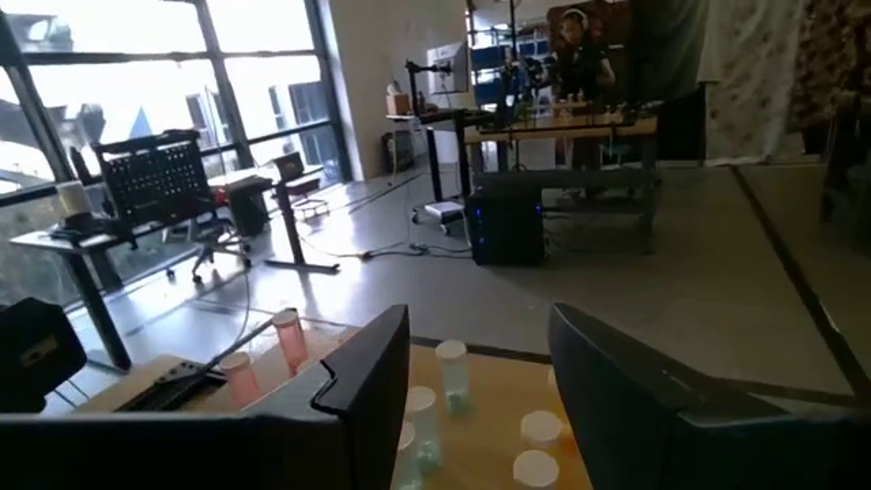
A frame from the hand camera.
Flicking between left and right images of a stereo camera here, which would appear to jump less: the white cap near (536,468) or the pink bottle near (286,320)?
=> the pink bottle
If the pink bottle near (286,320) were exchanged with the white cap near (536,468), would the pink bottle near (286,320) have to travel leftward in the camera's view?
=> no
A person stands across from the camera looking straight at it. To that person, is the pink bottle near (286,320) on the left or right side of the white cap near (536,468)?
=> right
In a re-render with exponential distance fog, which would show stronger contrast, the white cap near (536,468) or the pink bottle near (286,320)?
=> the white cap
